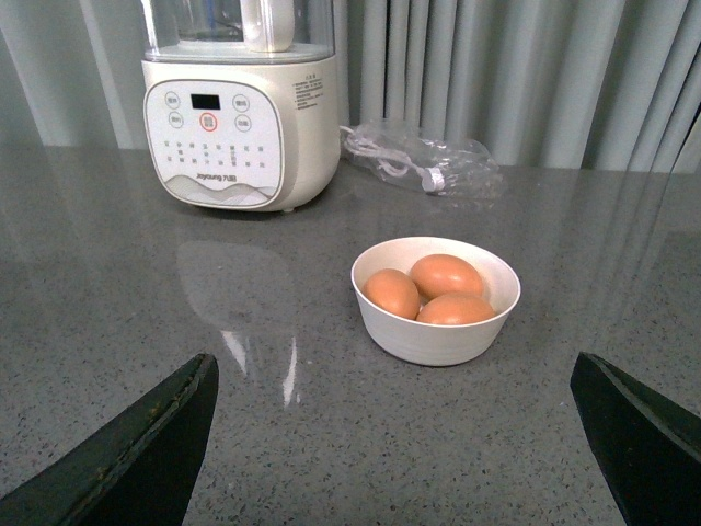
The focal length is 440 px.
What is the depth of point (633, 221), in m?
0.52
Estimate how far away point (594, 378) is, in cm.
9.3
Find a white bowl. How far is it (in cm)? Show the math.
Position in the image: (417, 342)
Edge pixels: (358, 301), (517, 301)
Apparent size = 517 − 358 = 159 px
True size ≈ 10.7 cm
Distance from the camera = focal length × true size / apparent size = 440 × 10.7 / 159 = 29.6 cm
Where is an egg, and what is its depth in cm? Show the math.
Position in the image: (390, 289)
Edge pixels: (368, 278), (419, 304)
Apparent size = √((419 − 368)² + (304 − 278)²) = 57 px
True size ≈ 4.2 cm
Distance from the camera = focal length × true size / apparent size = 440 × 4.2 / 57 = 32.4 cm
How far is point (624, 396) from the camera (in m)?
0.08
